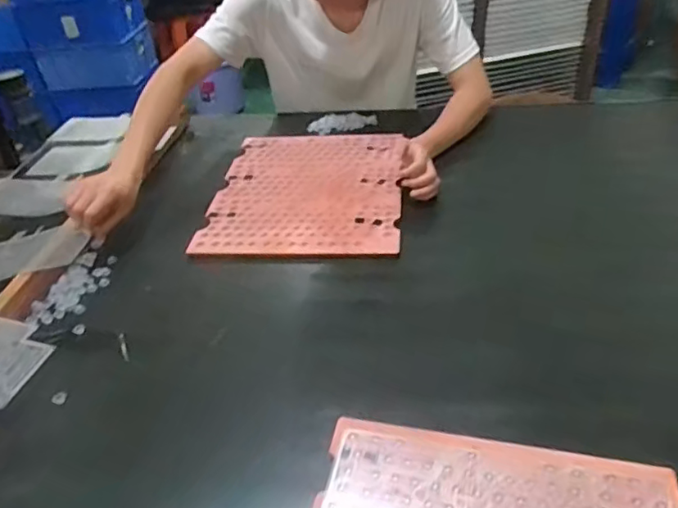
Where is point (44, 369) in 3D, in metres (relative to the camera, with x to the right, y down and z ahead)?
(-0.356, 0.140, 0.683)

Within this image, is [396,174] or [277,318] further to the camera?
[396,174]

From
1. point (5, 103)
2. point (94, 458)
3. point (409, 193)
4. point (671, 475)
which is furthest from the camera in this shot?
point (5, 103)

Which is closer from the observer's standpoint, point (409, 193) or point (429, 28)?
point (409, 193)

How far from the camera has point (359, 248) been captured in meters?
0.823

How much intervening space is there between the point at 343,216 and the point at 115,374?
397 mm

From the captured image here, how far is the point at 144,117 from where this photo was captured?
3.047 feet

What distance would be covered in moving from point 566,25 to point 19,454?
224.5 cm

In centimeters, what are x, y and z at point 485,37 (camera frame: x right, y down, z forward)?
(55.8, -82.6, 215.9)

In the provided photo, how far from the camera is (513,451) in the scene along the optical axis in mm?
542

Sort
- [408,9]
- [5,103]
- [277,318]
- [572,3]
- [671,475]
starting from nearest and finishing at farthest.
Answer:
[671,475] < [277,318] < [408,9] < [5,103] < [572,3]

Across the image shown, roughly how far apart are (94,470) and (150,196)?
0.571m

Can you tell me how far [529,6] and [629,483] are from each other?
2.010m

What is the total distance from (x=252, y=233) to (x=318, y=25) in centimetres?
47.2

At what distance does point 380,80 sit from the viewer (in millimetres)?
1159

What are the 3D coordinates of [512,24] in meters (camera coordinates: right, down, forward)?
(0.653, -0.867, 2.135)

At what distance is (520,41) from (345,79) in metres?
1.316

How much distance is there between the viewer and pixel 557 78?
7.408ft

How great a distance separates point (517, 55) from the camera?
2215 mm

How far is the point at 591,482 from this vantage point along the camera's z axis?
515 millimetres

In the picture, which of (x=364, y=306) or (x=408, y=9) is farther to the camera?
(x=408, y=9)

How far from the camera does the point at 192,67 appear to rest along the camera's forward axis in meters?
1.006

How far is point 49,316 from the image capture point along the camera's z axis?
0.769 meters
